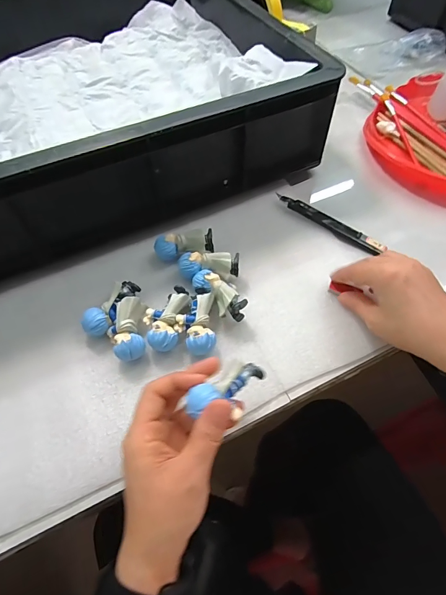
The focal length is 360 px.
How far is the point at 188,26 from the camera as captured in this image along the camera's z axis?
573mm

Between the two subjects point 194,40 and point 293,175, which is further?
point 194,40

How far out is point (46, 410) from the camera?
1.021ft

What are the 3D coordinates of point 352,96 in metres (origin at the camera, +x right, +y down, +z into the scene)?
(0.206, -0.318, 0.577)

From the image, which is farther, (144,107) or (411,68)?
(411,68)

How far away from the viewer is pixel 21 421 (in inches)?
12.00

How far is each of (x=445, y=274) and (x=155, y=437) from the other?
0.35m

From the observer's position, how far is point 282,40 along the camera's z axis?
424 mm

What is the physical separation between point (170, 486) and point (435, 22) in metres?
0.82

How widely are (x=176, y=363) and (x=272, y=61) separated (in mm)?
356

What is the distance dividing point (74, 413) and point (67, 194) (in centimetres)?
22.5

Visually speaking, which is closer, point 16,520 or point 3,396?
point 16,520

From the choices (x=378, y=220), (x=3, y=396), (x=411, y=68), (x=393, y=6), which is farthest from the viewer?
(x=393, y=6)

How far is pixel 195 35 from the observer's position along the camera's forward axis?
0.56 meters

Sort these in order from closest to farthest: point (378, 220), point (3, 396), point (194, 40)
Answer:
point (3, 396) → point (378, 220) → point (194, 40)

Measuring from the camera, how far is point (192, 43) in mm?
538

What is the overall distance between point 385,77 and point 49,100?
541 millimetres

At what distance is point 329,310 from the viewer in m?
0.36

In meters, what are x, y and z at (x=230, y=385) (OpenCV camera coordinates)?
(0.005, 0.065, 0.271)

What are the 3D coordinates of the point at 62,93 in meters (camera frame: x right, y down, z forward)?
(-0.206, -0.261, 0.466)

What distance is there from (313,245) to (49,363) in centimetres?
29.6

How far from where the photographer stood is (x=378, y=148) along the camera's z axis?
0.47 meters

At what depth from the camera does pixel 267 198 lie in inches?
17.51
